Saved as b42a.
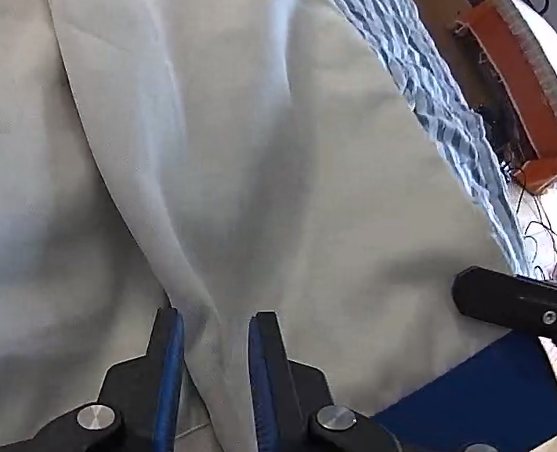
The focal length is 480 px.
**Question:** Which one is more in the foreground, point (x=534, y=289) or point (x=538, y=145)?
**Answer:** Point (x=534, y=289).

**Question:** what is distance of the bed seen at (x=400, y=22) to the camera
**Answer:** 0.441 m.

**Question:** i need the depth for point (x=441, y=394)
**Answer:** 0.173 m.

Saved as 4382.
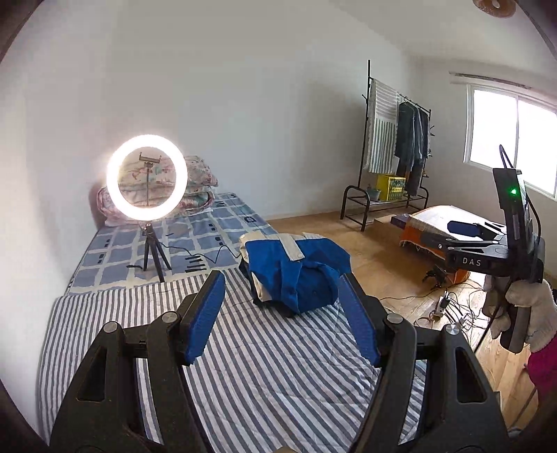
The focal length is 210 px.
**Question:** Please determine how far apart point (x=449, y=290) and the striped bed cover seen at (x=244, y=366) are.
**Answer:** 1.460 m.

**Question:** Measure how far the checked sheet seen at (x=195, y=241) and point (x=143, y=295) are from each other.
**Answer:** 0.434 m.

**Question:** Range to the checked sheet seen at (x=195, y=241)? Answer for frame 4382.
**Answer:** 0.972 m.

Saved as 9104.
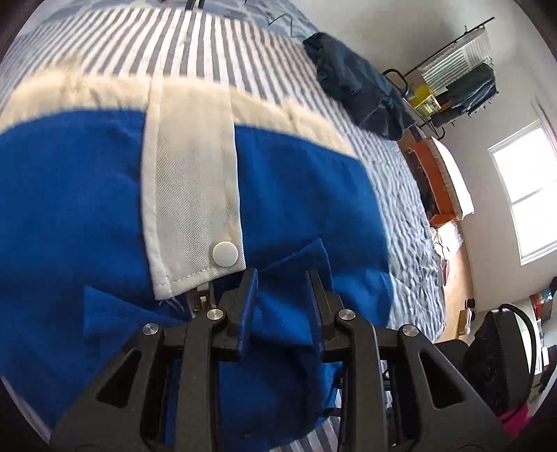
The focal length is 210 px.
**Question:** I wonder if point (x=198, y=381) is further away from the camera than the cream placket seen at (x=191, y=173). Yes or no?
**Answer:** No.

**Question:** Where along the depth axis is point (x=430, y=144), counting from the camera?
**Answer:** 1.368 m.

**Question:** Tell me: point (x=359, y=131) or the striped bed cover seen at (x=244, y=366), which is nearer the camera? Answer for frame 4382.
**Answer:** The striped bed cover seen at (x=244, y=366).

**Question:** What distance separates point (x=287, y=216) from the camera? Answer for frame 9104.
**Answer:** 0.130 m.

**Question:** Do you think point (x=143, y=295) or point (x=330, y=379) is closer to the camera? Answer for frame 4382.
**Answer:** Point (x=330, y=379).

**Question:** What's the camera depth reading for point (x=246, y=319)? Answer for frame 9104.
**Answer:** 0.070 m.

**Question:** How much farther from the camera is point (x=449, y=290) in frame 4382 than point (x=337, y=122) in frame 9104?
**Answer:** 0.757 m.

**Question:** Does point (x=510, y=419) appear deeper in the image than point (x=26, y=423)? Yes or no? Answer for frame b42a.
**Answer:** Yes.

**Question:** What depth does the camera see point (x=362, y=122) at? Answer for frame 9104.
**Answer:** 0.379 m.

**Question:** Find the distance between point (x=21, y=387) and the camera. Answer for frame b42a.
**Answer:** 0.123 m.

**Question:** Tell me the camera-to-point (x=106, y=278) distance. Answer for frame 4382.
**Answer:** 0.604 m.

